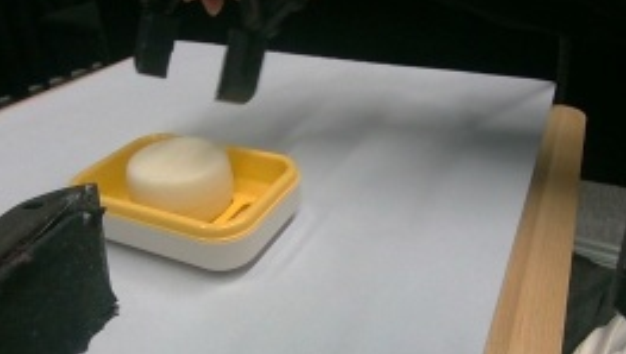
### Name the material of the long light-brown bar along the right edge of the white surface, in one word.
Wood

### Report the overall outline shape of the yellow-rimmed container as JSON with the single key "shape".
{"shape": "rounded rectangle"}

### Depth reading at point (289, 91), in inches?
22.0 inches

### Depth estimate for the soap at (177, 177), please. I need it in inches.
11.9 inches

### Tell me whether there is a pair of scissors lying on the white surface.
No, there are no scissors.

### Give me the depth of the dish at (267, 217). I need it in inches.
11.7 inches

